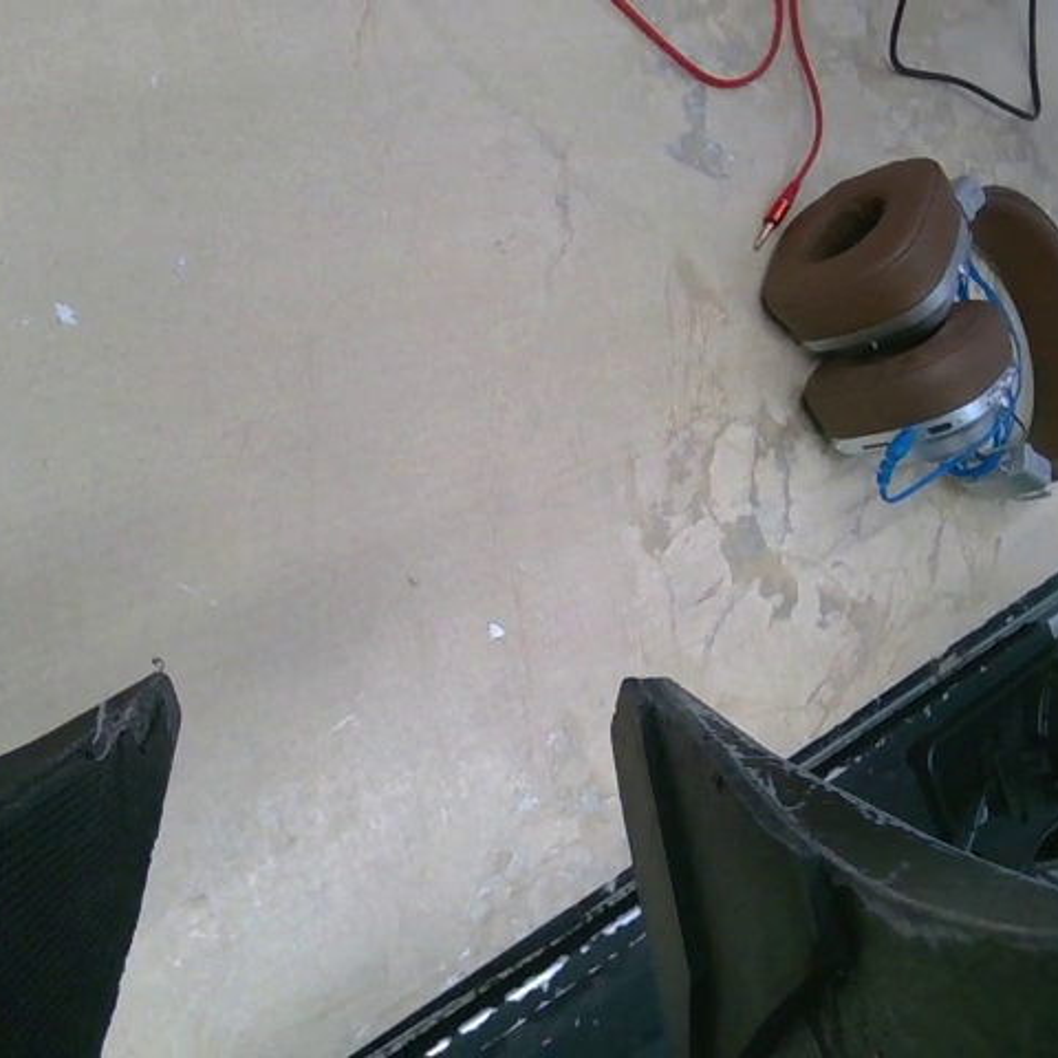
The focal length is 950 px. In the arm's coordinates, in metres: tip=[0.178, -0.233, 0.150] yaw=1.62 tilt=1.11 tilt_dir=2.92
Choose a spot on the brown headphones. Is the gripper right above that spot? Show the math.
Brown headphones: at (862, 287)
Spot straight below the gripper: (199, 715)
Offset right in the picture: about 0.229 m
Offset up in the picture: about 0.164 m
Picture right, in the arm's axes = (cos(yaw), sin(yaw)) = (cos(1.62), sin(1.62)) = (-0.049, 0.999)
Picture up, in the arm's axes = (-sin(yaw), cos(yaw)) = (-0.999, -0.049)
Move = offset right * picture right + offset up * picture up = 0.229 * (-0.049, 0.999) + 0.164 * (-0.999, -0.049) = (-0.175, 0.221) m
Target = tip + move = (0.178, -0.233) + (-0.175, 0.221) = (0.003, -0.012) m
Length of the move = sqrt((-0.175)^2 + 0.221^2) = 0.282 m
Lined up (within 0.02 m)? 0.282 >= 0.02, so no
